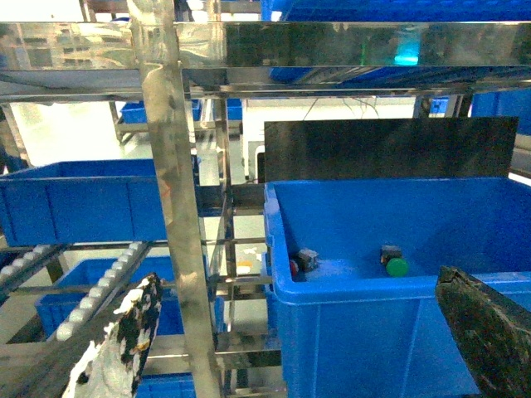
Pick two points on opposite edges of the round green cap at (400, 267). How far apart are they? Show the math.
True span ≈ 3.8 cm
Edges: (386, 267), (408, 267)
Apparent span = 408 − 386 = 22 px
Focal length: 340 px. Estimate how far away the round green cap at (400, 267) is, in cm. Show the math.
Depth = focal length × true span ÷ apparent span = 340 × 3.8 ÷ 22 = 58.7 cm
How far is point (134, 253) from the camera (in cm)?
77.8
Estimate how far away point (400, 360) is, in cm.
35.6
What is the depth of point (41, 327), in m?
1.026
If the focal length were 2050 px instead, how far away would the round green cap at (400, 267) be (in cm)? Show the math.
Depth = focal length × true span ÷ apparent span = 2050 × 3.8 ÷ 22 = 354.1 cm
